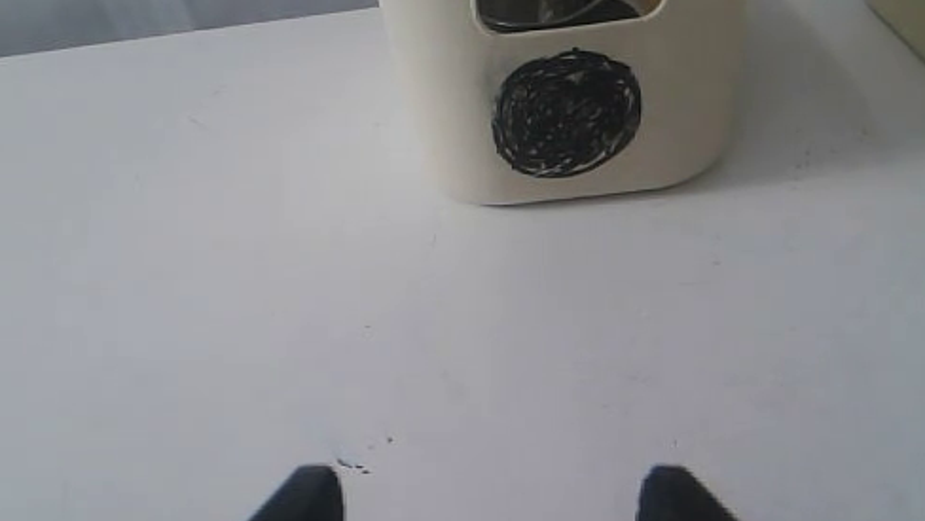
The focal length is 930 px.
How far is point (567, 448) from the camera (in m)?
0.326
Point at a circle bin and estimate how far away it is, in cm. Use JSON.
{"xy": [598, 103], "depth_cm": 40.7}
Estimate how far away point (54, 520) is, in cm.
32.6
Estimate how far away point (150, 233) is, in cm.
47.2
